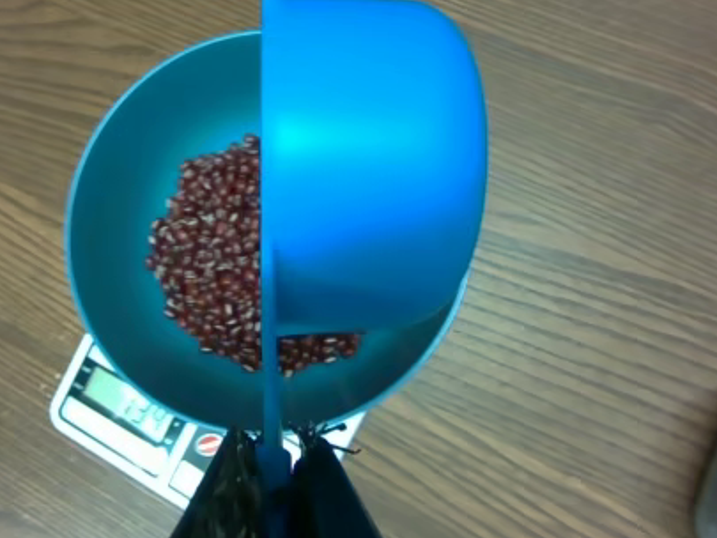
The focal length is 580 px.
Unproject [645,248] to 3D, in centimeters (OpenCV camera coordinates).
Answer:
(15.7, -1.2, 33.7)

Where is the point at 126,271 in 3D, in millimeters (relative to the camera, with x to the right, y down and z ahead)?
(-110, 1, 262)

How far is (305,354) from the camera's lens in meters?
0.275

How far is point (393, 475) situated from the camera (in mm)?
318

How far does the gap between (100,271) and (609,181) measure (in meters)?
0.279

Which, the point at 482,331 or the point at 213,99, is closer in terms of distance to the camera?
the point at 213,99

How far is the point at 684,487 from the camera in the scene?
0.321 m

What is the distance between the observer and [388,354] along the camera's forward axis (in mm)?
257

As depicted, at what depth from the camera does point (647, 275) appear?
33.5cm

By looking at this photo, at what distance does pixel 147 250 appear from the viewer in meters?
0.276

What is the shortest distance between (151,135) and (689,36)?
31.4 centimetres

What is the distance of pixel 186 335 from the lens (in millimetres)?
270

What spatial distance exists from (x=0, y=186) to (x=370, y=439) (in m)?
0.272

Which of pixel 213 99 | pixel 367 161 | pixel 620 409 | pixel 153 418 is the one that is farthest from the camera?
pixel 620 409

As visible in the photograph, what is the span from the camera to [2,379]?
319mm

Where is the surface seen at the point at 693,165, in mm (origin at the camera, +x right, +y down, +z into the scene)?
(187, -59, 344)

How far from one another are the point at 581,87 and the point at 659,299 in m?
0.129

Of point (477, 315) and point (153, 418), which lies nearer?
point (153, 418)

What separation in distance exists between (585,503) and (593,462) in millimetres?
22

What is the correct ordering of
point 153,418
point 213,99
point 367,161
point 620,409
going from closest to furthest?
1. point 367,161
2. point 213,99
3. point 153,418
4. point 620,409

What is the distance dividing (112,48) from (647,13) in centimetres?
32.8

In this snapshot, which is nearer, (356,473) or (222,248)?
(222,248)

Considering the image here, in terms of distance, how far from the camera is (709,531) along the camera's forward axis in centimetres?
29.9
